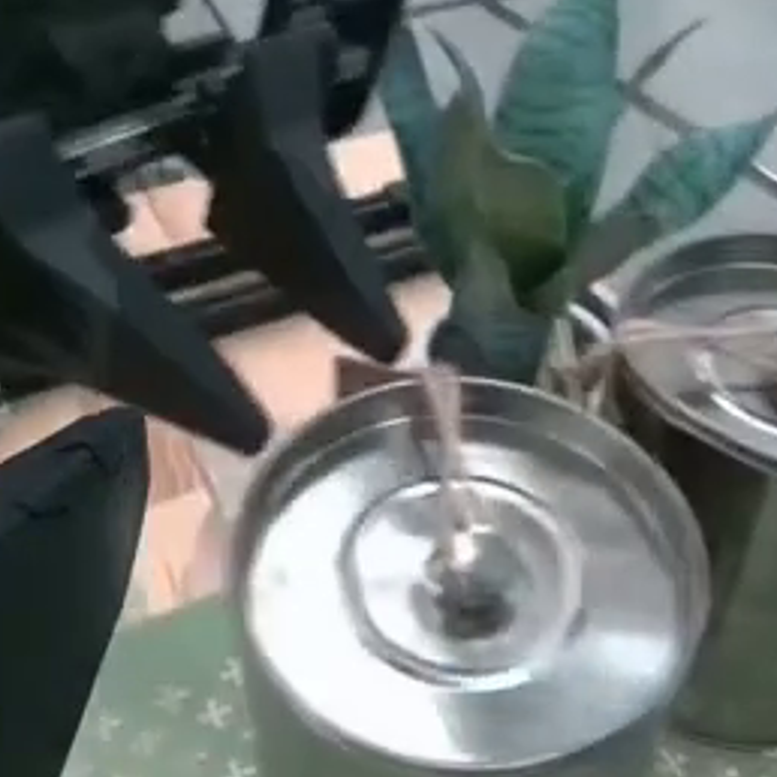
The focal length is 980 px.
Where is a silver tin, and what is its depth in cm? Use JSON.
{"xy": [432, 721], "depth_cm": 14.0}
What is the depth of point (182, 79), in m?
0.243
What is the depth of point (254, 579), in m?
0.160
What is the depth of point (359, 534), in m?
0.164
